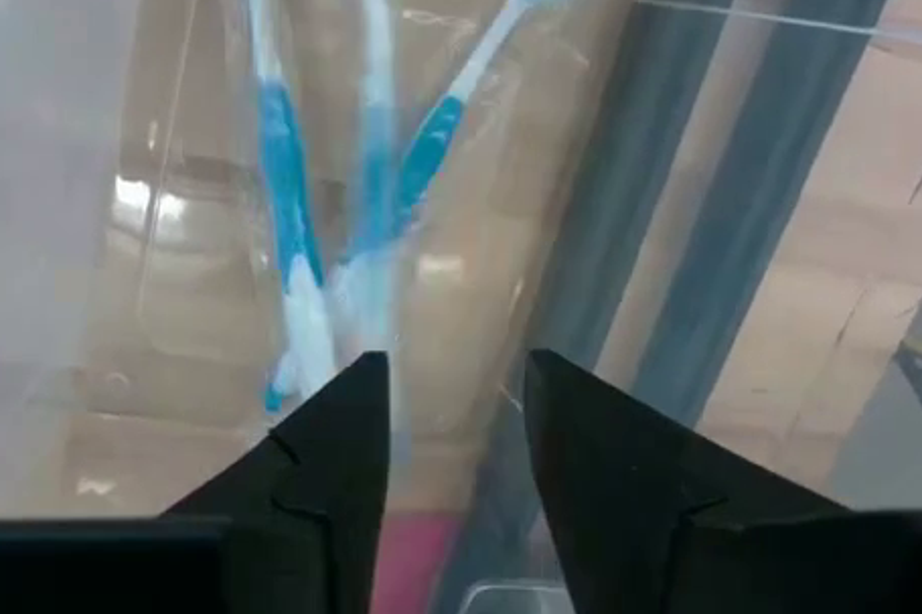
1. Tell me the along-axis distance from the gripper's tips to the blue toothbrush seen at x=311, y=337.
3.5 in
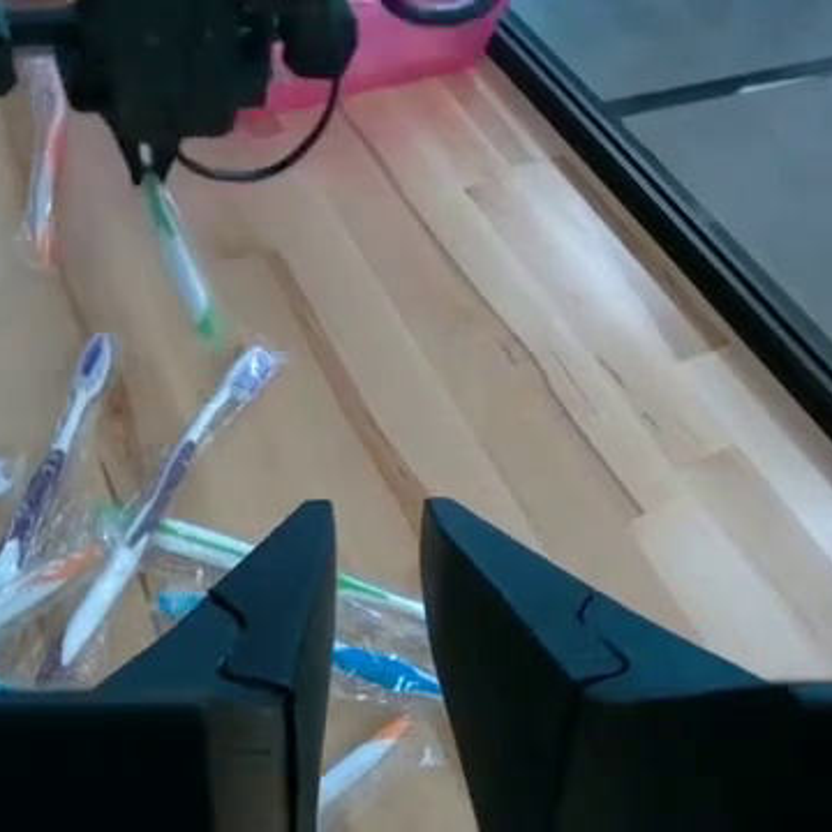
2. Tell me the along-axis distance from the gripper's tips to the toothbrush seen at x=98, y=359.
10.1 in
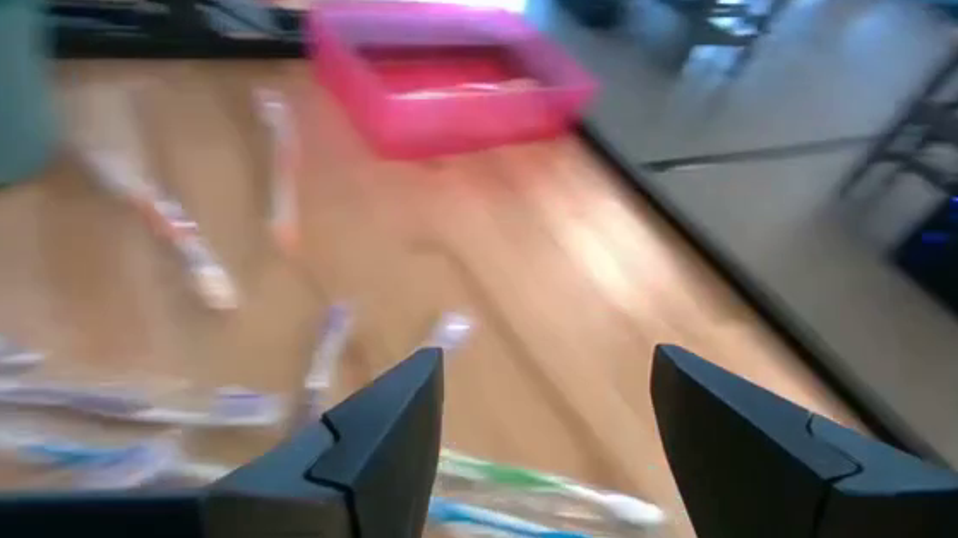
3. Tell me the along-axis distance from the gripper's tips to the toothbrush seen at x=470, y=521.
5.4 in
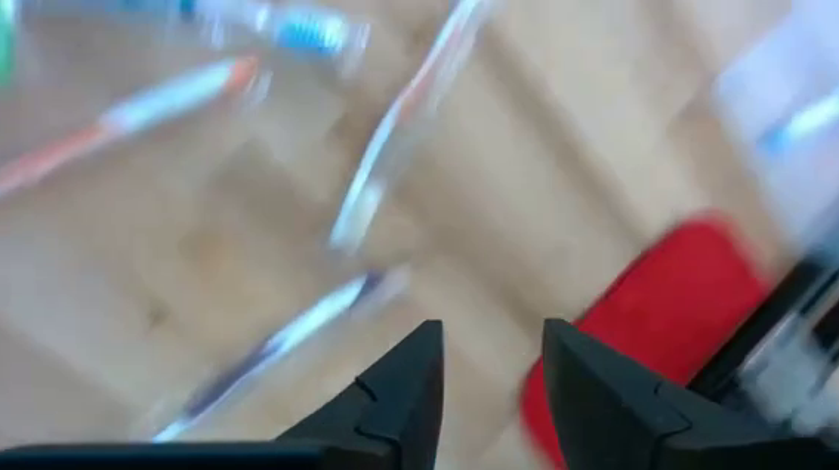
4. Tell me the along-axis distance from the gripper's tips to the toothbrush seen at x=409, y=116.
6.0 in
